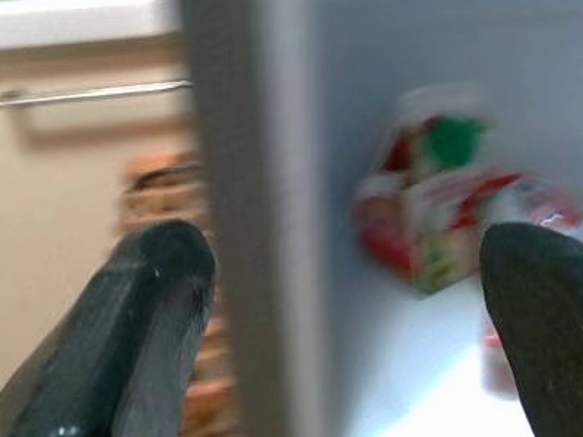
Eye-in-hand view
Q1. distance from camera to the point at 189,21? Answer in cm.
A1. 13.6

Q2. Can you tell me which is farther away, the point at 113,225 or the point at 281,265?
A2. point at 113,225

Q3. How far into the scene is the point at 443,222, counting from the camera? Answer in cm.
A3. 33.2

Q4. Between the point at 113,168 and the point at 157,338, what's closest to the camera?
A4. point at 157,338

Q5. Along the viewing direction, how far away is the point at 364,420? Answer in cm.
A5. 28.0

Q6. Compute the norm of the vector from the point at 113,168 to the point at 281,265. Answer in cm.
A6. 43.8

